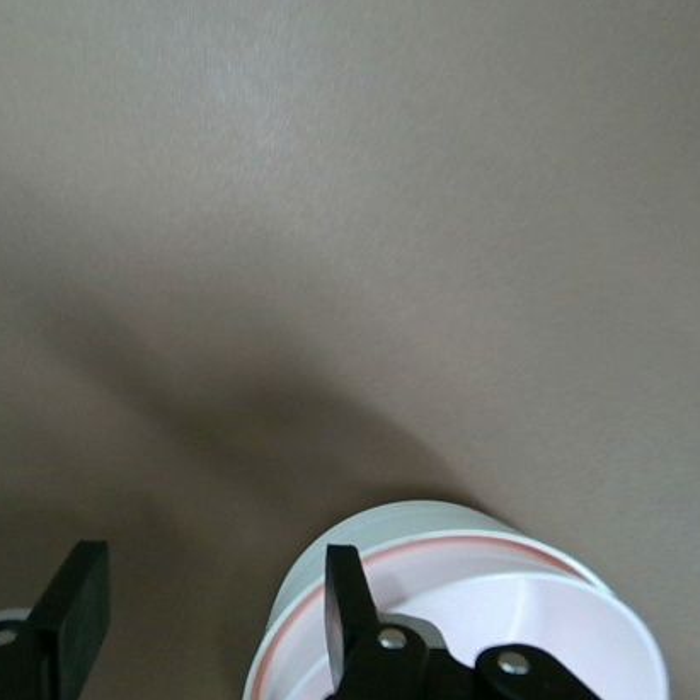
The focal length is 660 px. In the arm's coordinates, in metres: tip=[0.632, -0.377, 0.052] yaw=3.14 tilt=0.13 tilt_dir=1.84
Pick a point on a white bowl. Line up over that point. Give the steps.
White bowl: at (389, 533)
Spot straight below the gripper: (220, 479)
Gap right in the picture: about 0.049 m
Gap up in the picture: about -0.005 m
Picture right, in the arm's axes = (cos(yaw), sin(yaw)) = (cos(3.14), sin(3.14)) = (-1.000, 0.002)
Picture up, in the arm's axes = (-sin(yaw), cos(yaw)) = (-0.002, -1.000)
Move = gap right * picture right + gap up * picture up = 0.049 * (-1.000, 0.002) + (-0.005) * (-0.002, -1.000) = (-0.049, 0.005) m
Target = tip + move = (0.632, -0.377) + (-0.049, 0.005) = (0.583, -0.372) m
Length of the move = sqrt((-0.049)^2 + 0.005^2) = 0.049 m
Already lined up (within 0.02 m)? 0.049 >= 0.02, so no
